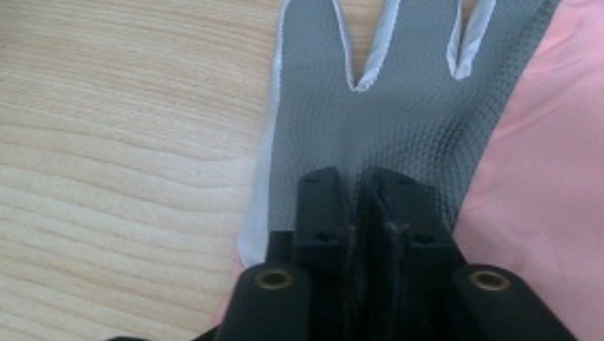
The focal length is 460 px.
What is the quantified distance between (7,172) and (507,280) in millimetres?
173

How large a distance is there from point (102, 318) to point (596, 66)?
15.1 centimetres

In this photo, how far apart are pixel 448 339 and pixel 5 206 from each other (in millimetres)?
158

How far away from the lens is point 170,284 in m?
0.139

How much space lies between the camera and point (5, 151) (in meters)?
0.175

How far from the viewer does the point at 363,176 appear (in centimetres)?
11.4

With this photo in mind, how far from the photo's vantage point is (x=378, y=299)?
0.084 m

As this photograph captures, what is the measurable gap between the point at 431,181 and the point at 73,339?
0.114 metres

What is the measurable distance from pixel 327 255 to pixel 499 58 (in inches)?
3.46

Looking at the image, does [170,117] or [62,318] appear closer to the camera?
[62,318]

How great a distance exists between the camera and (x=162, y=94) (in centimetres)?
17.4

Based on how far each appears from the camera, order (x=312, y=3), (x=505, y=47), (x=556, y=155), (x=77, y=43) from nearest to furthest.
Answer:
1. (x=556, y=155)
2. (x=505, y=47)
3. (x=312, y=3)
4. (x=77, y=43)

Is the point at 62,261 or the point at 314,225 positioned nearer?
the point at 314,225

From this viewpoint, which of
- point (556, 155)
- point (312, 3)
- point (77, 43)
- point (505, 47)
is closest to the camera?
point (556, 155)

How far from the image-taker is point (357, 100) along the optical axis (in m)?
0.133

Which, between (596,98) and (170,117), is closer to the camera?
(596,98)

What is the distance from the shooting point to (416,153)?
119 millimetres

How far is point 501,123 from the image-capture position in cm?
11.5

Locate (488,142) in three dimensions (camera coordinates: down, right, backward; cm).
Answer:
(-0.7, 4.7, -11.4)

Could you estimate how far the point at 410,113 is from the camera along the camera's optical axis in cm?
12.7

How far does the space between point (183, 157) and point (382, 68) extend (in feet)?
0.239

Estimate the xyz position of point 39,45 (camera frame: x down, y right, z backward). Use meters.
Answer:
(-0.053, -0.112, -0.199)

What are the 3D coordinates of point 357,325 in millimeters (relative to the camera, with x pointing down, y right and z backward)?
(30, 11, -88)
